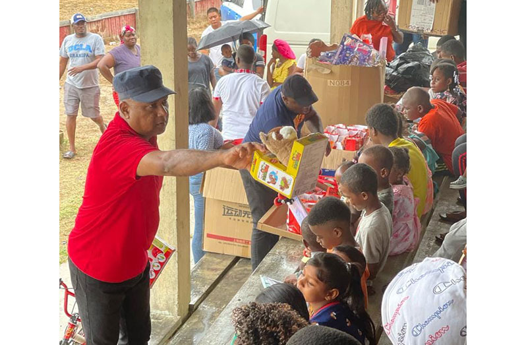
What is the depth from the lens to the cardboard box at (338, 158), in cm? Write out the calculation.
Opposite edges: (323, 168), (354, 151)
Actual size across the view: about 32.8 cm
Size in the image = sqrt((354 - 323)^2 + (168 - 151)^2) = 35 px
Focal length: about 630 px
Distance from the camera = focal length * actual size / size in the image = 630 * 32.8 / 35 = 590.4 cm
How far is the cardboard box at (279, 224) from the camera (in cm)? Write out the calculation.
Opposite edges: (257, 223), (301, 239)
Actual size across the view: about 37.5 cm
Size in the image = sqrt((301 - 257)^2 + (239 - 223)^2) = 47 px
Distance from the camera = focal length * actual size / size in the image = 630 * 37.5 / 47 = 502.7 cm
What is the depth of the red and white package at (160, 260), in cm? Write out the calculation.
Opposite edges: (174, 249), (150, 287)
Actual size across the view: about 30.1 cm
Size in the image = sqrt((174 - 150)^2 + (287 - 249)^2) = 45 px
Distance from the camera = focal length * actual size / size in the image = 630 * 30.1 / 45 = 421.4 cm
